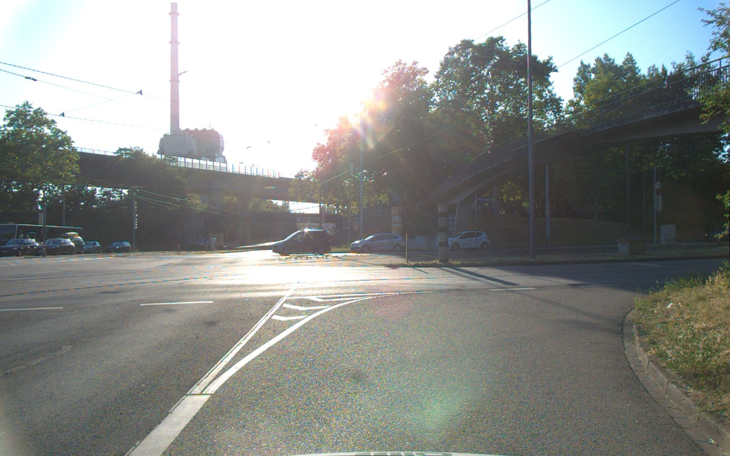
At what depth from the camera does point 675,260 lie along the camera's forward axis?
94.2ft

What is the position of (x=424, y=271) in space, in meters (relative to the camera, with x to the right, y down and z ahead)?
(1.98, 1.67, 22.87)

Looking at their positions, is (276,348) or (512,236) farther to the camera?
(512,236)

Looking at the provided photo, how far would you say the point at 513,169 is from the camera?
4815 centimetres

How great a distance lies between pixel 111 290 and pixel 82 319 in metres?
5.55

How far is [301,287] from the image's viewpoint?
1675 cm

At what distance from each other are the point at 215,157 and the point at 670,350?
95.8ft

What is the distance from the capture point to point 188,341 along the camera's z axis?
8.61 metres

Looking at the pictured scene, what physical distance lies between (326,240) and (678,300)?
3348 cm

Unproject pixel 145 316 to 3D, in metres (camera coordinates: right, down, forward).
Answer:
(-4.18, 1.63, 11.34)

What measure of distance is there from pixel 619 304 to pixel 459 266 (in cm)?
1231

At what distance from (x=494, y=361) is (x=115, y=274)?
18215 millimetres

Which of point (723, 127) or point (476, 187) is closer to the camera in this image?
point (723, 127)

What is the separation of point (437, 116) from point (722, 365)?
69.6 m

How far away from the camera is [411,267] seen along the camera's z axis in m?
24.9

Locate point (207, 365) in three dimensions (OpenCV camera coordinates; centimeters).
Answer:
(-188, 155, 707)

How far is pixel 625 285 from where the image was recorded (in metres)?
17.6

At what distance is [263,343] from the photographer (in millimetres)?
8428

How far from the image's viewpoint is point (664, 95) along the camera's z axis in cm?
2614

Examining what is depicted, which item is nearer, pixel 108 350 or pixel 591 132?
pixel 108 350

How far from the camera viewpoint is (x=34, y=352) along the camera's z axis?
7.92 metres

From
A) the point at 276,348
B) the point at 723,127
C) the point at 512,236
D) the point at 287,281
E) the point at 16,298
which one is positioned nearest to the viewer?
the point at 276,348

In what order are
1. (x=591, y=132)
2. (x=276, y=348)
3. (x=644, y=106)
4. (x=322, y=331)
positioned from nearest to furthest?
(x=276, y=348) → (x=322, y=331) → (x=644, y=106) → (x=591, y=132)
